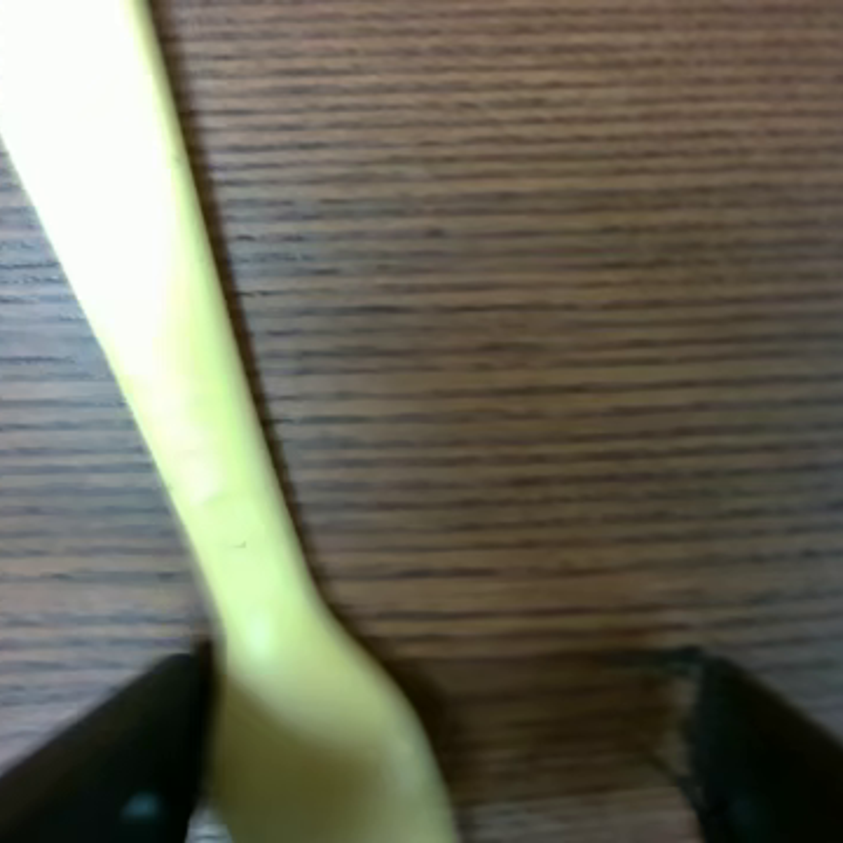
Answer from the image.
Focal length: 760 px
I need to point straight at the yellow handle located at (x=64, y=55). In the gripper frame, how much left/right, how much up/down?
left by 1.8 inches, up by 2.8 inches

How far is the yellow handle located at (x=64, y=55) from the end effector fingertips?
3.5 inches

